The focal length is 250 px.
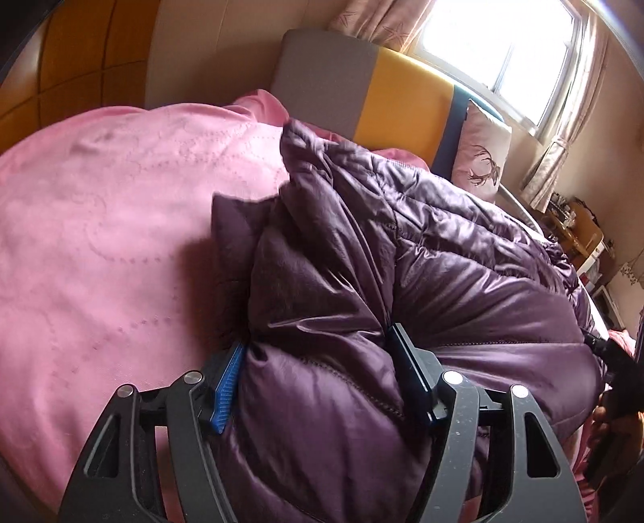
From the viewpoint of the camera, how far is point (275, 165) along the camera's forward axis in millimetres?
277

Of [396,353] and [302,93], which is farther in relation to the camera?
[302,93]

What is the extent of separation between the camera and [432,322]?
131mm

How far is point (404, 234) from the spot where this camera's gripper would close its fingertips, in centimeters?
7.5

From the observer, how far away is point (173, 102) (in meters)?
0.959

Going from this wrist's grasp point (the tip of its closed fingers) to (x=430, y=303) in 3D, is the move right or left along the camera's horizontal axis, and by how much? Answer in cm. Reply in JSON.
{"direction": "right", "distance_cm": 6.1}

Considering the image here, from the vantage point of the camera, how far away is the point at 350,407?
82mm

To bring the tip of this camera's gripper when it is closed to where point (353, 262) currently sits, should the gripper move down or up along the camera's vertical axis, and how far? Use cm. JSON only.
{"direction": "up", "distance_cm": 3.8}

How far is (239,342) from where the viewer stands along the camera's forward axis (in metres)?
0.100

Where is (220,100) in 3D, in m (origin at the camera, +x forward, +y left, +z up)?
(0.975, 0.528, 0.866)

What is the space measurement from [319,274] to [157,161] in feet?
0.858

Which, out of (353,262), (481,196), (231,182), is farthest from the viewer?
(481,196)

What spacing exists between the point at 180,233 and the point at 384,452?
0.608ft

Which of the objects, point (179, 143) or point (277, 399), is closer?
point (277, 399)

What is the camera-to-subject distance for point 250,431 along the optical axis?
2.97 inches

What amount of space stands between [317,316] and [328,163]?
98 mm

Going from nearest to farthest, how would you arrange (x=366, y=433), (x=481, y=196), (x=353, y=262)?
(x=366, y=433) < (x=353, y=262) < (x=481, y=196)

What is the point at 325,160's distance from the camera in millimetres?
148

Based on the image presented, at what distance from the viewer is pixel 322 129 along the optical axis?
2.796ft

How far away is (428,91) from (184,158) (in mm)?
1030

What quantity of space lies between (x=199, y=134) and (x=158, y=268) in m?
0.271

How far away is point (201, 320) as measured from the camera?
0.125 m

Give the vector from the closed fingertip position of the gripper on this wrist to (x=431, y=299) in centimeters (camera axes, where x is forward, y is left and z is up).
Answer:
(0.1, -6.2, 1.7)

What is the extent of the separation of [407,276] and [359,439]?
91 millimetres

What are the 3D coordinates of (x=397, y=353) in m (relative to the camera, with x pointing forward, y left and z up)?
(0.102, -0.033, -0.037)

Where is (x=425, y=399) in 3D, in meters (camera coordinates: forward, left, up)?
(0.070, -0.034, -0.044)

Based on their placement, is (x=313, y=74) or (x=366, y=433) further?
(x=313, y=74)
